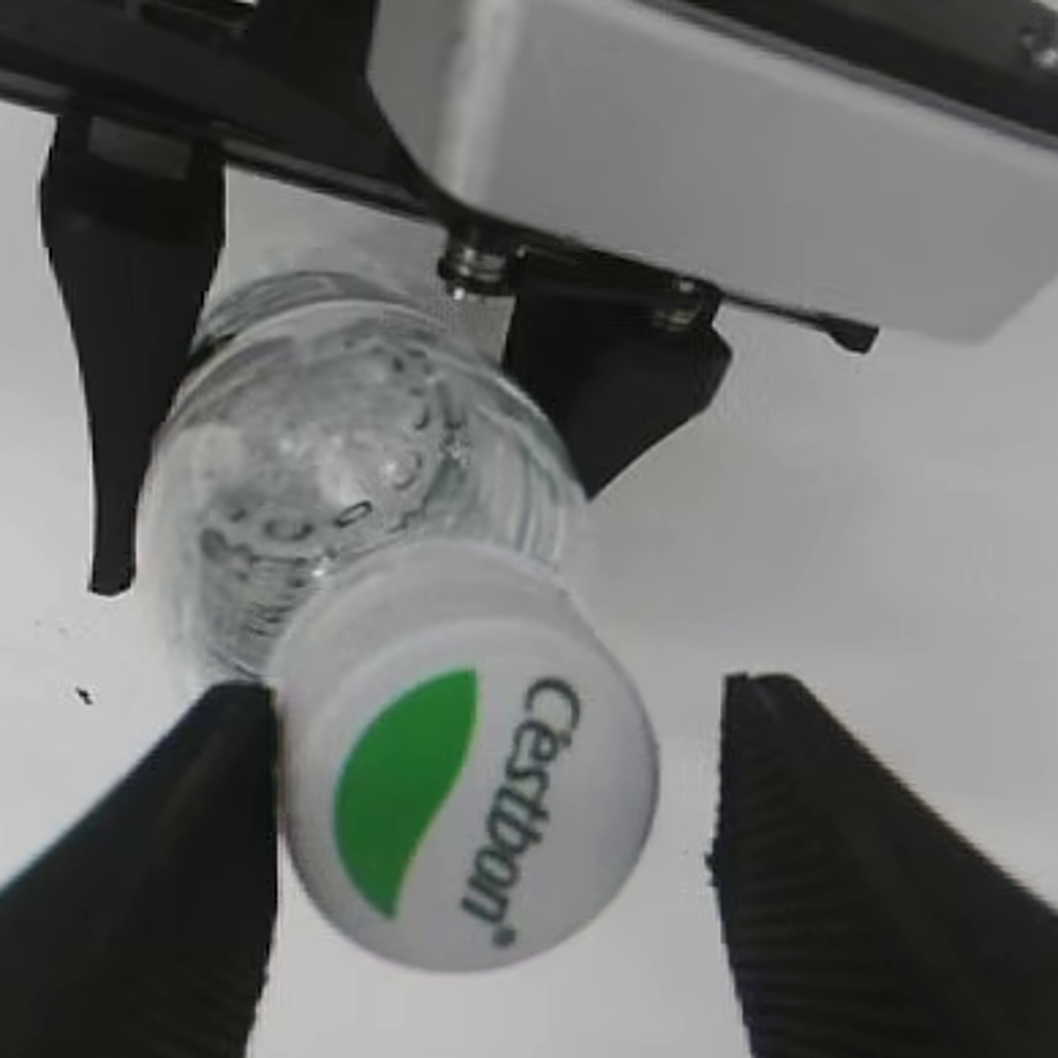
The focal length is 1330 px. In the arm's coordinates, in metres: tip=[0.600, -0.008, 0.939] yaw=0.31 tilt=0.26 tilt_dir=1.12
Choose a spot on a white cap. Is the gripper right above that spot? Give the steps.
White cap: pixel (469, 765)
Where the gripper would land: (508, 782)
Error right in the picture ≈ -0.006 m
Error up in the picture ≈ 0.010 m
Picture right, in the arm's axes = (cos(yaw), sin(yaw)) = (cos(0.31), sin(0.31)) = (0.952, 0.305)
Picture up, in the arm's axes = (-sin(yaw), cos(yaw)) = (-0.305, 0.952)
Move = error right * picture right + error up * picture up = -0.006 * (0.952, 0.305) + 0.010 * (-0.305, 0.952) = (-0.009, 0.008) m
Target = tip + move = (0.600, -0.008) + (-0.009, 0.008) = (0.591, 0.000) m
Distance to move = sqrt((-0.009)^2 + 0.008^2) = 0.012 m
Lined up (within 0.02 m)? 0.012 < 0.02, so yes
